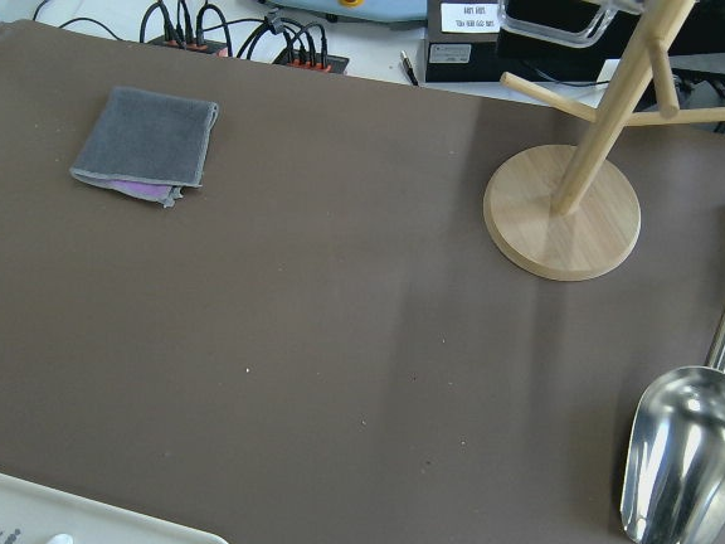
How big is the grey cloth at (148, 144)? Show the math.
Real size ~ 12.6 cm
Endpoints: (92, 130), (204, 158)
Apparent size = sqrt((204 - 92)**2 + (158 - 130)**2) = 115 px
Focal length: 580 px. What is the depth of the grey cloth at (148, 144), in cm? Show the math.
Distance = focal length * real size / apparent size = 580 * 12.6 / 115 = 63.5 cm
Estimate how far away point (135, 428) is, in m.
0.503
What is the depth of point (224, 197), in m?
0.592
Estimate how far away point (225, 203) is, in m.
0.590
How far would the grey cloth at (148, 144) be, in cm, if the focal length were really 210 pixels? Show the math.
Distance = focal length * real size / apparent size = 210 * 12.6 / 115 = 23.0 cm
